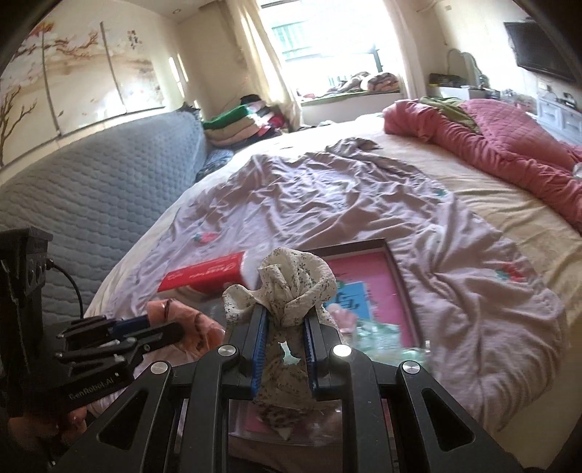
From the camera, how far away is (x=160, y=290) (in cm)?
35.3

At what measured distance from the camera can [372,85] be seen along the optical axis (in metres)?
2.189

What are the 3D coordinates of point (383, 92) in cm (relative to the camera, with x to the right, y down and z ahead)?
(127.4, -204.9, 221.9)

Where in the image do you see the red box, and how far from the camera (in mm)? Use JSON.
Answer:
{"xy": [204, 274], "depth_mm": 353}

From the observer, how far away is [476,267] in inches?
10.88

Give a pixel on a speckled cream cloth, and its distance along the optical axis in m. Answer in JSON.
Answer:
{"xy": [291, 287], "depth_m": 0.117}

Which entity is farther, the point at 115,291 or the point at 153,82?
the point at 153,82

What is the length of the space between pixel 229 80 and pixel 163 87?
3.321 feet

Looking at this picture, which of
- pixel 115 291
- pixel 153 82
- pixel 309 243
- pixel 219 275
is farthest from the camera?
pixel 153 82

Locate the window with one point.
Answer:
(327, 47)

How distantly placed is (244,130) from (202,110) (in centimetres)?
94.9

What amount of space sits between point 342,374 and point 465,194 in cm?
61.5

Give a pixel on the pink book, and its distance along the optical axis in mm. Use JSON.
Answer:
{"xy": [367, 290], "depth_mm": 323}

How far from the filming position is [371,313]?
29.0 centimetres

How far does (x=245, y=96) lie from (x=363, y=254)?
9.054 ft

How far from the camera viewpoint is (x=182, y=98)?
175.9 centimetres

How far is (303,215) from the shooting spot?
0.567m

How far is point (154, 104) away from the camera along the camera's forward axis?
1329 millimetres

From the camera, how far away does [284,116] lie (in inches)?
91.65

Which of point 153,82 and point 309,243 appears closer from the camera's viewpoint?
point 309,243

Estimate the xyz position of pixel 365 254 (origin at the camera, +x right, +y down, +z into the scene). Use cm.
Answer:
(13.8, 0.8, 37.7)
